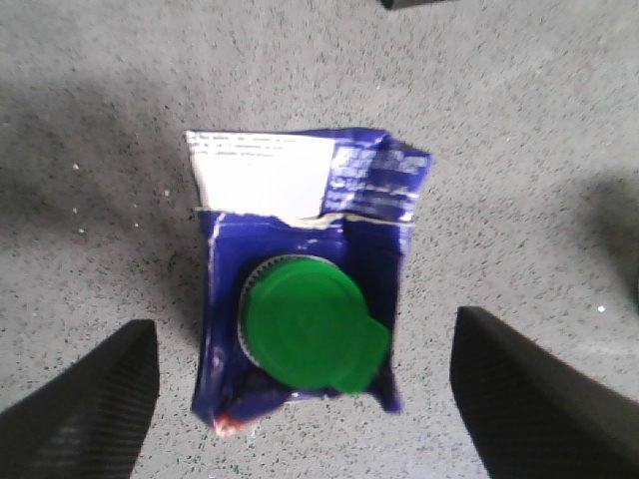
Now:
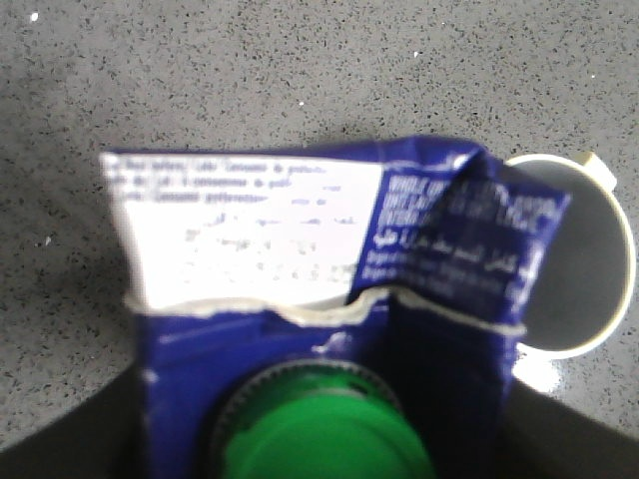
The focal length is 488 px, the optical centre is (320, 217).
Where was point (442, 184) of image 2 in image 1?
moved
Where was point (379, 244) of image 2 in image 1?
moved
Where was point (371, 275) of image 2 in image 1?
moved
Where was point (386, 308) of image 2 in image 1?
moved
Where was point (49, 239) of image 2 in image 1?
hidden
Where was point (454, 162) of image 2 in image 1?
moved
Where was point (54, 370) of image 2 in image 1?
hidden
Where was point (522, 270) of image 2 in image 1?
moved
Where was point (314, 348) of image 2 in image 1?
moved
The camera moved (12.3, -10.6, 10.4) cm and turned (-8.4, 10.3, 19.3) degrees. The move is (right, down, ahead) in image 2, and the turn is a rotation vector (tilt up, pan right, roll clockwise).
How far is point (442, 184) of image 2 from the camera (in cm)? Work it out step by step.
Same point in image 1: it moved, so can't triangulate
Estimated depth ≈ 7.7 cm
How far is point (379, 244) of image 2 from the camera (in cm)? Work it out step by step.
Same point in image 1: it moved, so can't triangulate
Estimated depth ≈ 7.8 cm
